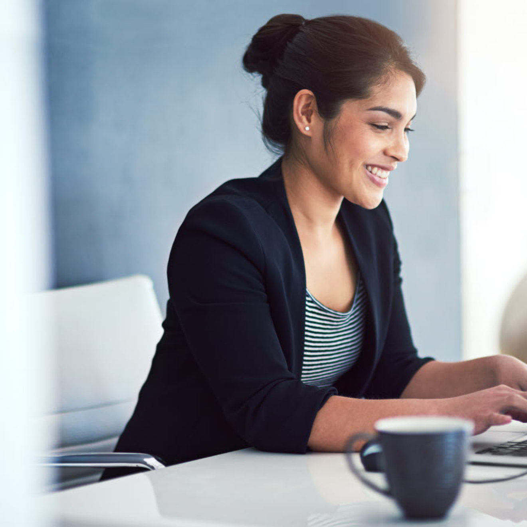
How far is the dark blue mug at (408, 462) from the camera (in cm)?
107.5
